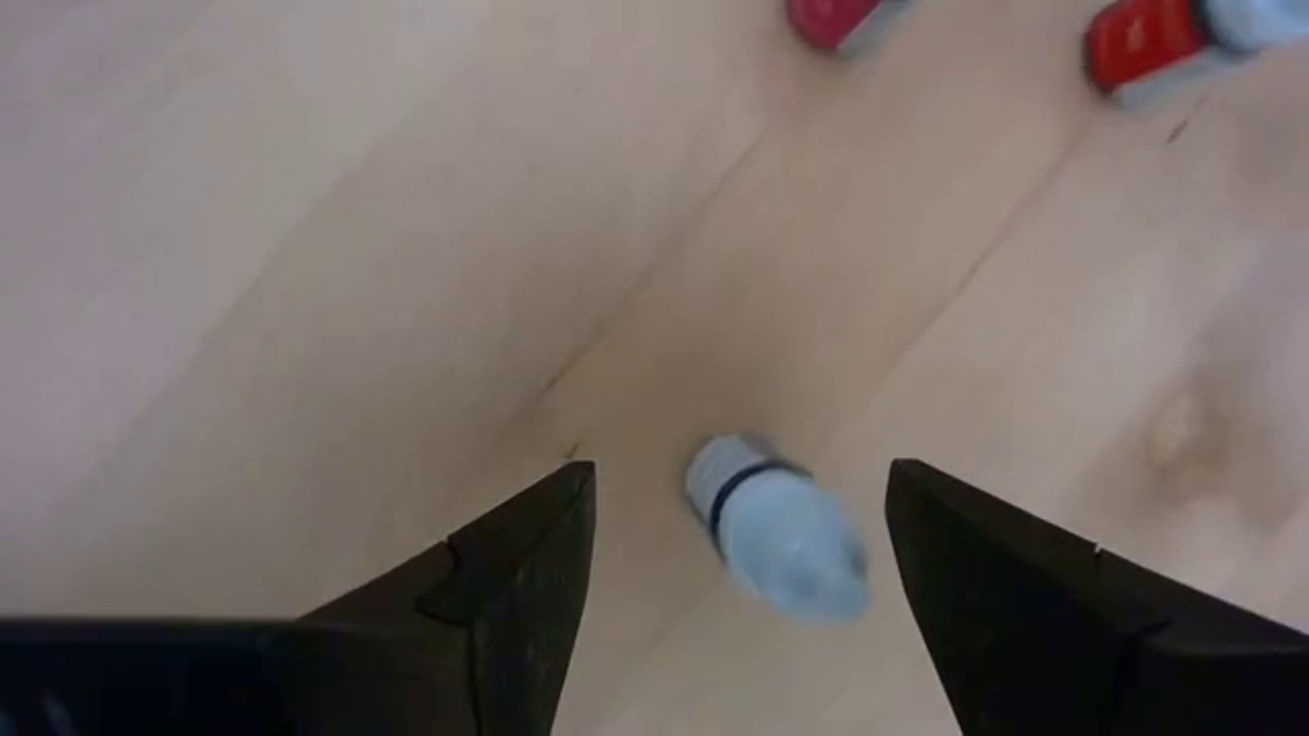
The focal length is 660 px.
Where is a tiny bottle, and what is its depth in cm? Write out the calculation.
Pixel: (788, 540)
Edge pixels: (739, 581), (817, 489)
Apparent span = √((817 - 739)² + (581 - 489)²) = 121 px
Actual span ≈ 1.7 cm
Depth = focal length × actual span / apparent span = 660 × 1.7 / 121 = 9.3 cm
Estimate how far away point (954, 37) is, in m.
0.119
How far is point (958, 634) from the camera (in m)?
0.084
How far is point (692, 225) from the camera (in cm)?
11.5
